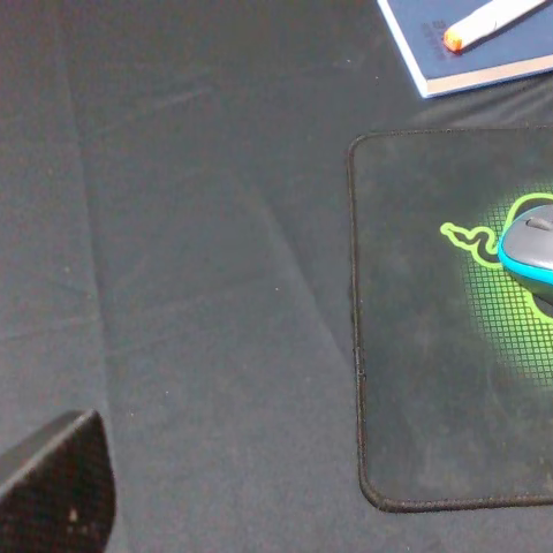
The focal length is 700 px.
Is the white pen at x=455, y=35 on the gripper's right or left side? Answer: right
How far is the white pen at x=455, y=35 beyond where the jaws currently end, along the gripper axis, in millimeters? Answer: 401
